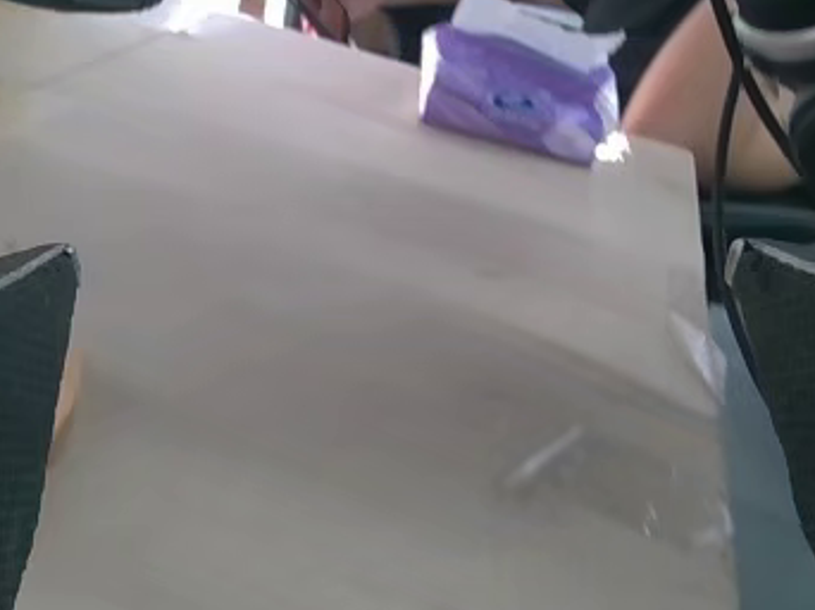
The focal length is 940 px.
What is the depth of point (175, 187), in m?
0.46
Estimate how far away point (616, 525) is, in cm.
30.6
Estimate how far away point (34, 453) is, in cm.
8.6
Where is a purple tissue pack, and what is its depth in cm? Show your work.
Position in the image: (499, 89)
Edge pixels: (424, 49), (616, 99)
Apparent size = sqrt((616 - 424)**2 + (99 - 49)**2) = 198 px
Real size ~ 13.2 cm
Depth = focal length * real size / apparent size = 940 * 13.2 / 198 = 62.7 cm
